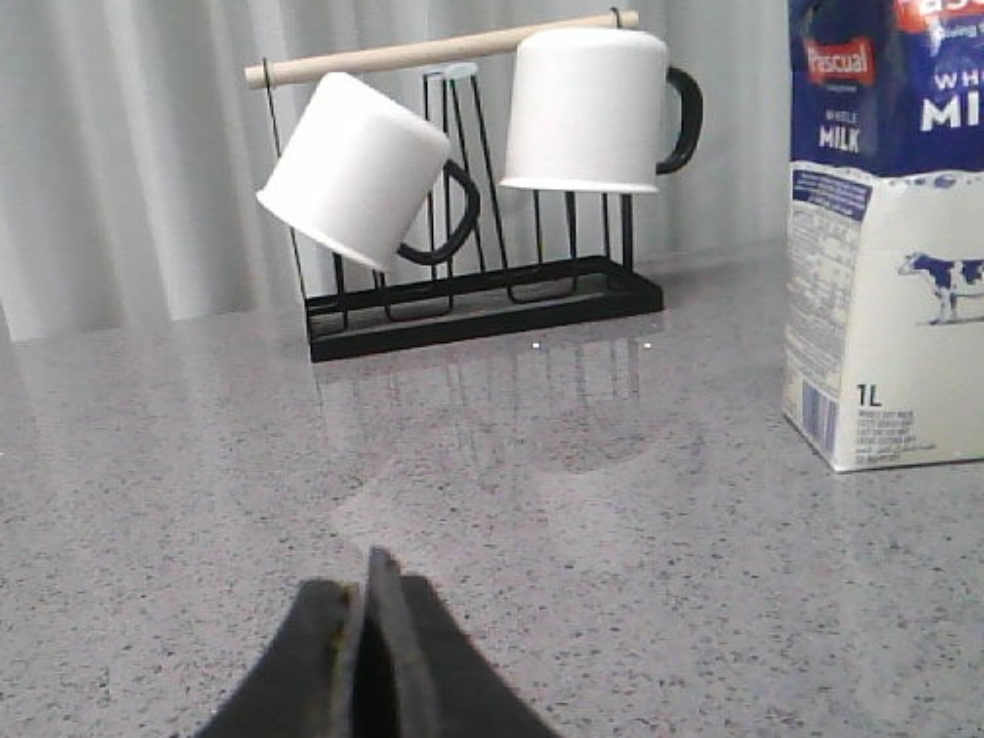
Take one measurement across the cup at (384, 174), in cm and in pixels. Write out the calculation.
Actual span ≈ 8.7 cm
Edges: (339, 252), (419, 116)
Apparent span = √((419 − 339)² + (252 − 116)²) = 158 px
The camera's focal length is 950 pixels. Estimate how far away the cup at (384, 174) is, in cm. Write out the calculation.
Distance = focal length × actual span ÷ apparent span = 950 × 8.7 ÷ 158 = 52.3 cm
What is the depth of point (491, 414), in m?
0.477
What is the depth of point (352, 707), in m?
0.093
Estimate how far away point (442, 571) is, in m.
0.334
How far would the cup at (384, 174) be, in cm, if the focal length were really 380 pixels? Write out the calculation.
Distance = focal length × actual span ÷ apparent span = 380 × 8.7 ÷ 158 = 20.9 cm
